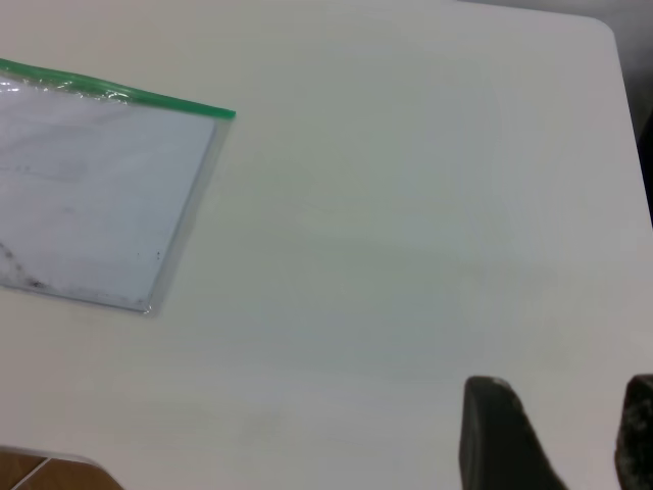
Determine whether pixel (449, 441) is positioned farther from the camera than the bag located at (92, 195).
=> No
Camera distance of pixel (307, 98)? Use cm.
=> Pixel (307, 98) sits 63.7 cm from the camera.
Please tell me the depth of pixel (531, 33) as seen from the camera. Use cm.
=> From where the picture was taken, pixel (531, 33) is about 70.6 cm away.
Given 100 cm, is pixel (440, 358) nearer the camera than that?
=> Yes
